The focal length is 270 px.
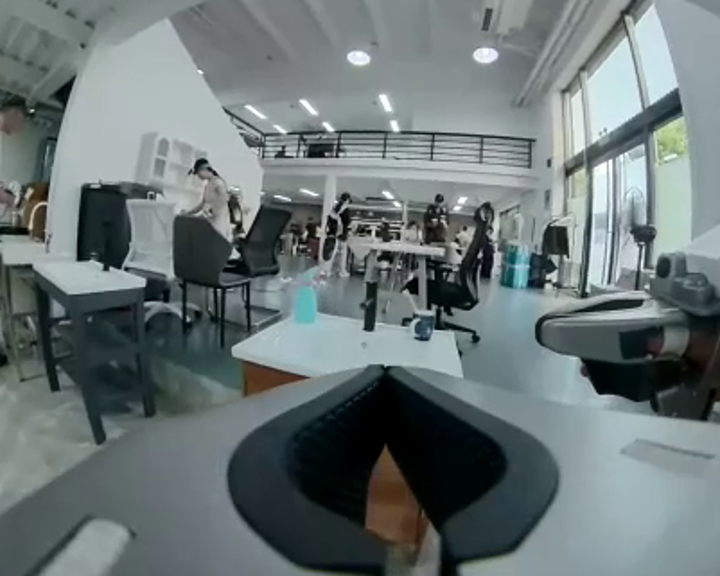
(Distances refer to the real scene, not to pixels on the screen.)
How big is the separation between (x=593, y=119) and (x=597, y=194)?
1.357 meters

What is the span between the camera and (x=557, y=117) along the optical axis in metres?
4.011

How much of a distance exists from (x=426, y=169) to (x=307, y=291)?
19.107 ft

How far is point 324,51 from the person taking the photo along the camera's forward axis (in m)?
5.328

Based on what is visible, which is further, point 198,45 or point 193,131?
point 198,45

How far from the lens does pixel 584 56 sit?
8.642ft

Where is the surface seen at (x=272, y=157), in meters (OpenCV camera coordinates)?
(-2.517, -3.577, 6.828)

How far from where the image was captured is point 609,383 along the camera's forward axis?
0.158m

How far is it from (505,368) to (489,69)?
6774mm

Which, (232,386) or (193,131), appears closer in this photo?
(232,386)

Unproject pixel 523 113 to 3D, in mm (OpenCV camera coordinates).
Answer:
(3998, -4160, 5060)

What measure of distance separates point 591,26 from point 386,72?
478.6 centimetres

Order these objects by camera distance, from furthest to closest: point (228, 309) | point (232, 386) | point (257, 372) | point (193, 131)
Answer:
point (193, 131), point (228, 309), point (232, 386), point (257, 372)

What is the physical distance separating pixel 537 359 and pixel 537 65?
215.65 inches

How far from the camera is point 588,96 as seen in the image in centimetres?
301.7

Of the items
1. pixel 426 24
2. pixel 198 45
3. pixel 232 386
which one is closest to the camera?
pixel 232 386

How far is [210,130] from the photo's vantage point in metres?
3.557

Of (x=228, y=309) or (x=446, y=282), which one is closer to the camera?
(x=446, y=282)

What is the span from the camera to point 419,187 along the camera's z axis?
6.409 m

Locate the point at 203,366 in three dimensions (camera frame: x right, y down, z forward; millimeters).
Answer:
(-865, 459, 1421)

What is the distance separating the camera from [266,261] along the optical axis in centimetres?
224.2

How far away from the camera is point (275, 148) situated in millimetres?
6861

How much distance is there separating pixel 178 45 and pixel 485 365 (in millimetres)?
5165
